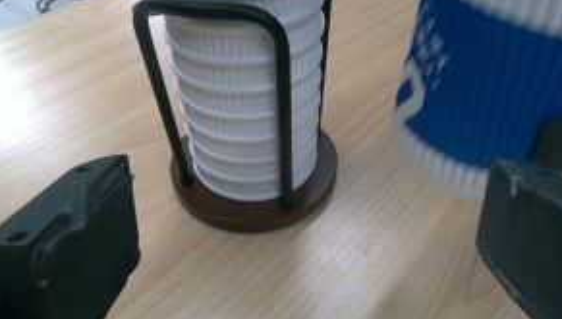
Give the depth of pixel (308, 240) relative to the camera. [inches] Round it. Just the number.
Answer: 9
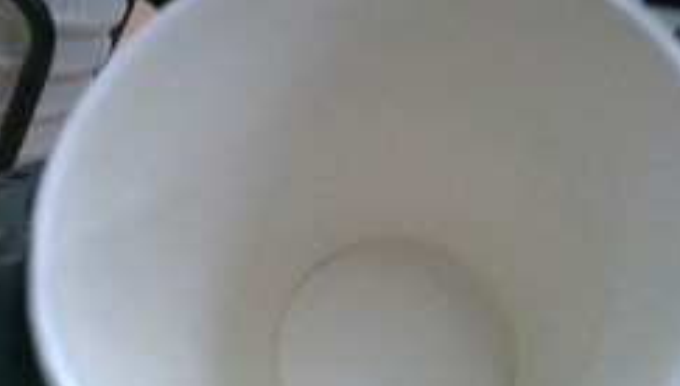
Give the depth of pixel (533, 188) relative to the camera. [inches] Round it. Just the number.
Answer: 4
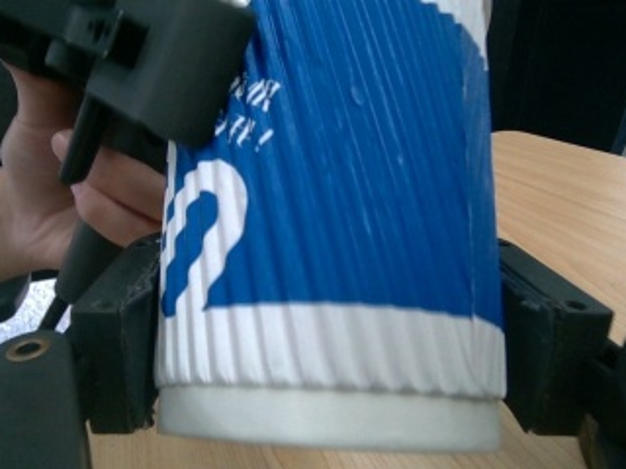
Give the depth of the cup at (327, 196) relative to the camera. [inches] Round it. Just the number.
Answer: 2
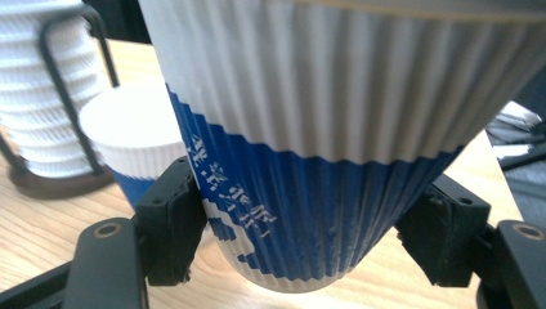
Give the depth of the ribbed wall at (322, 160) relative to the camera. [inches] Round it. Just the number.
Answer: 2
